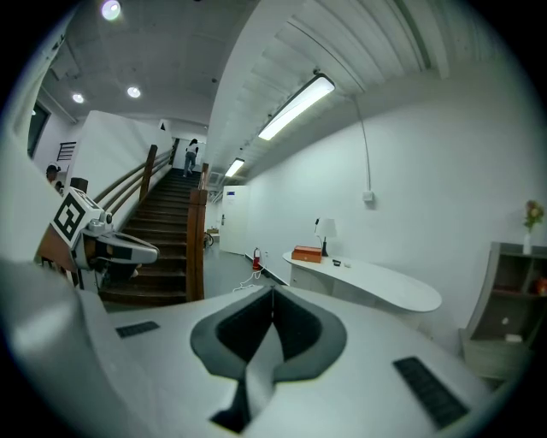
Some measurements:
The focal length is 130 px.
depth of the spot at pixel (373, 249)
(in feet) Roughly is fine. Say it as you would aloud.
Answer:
three feet
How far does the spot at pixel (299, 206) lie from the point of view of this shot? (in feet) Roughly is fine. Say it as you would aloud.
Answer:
six feet
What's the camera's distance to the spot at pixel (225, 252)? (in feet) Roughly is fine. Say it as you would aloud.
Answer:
twelve feet
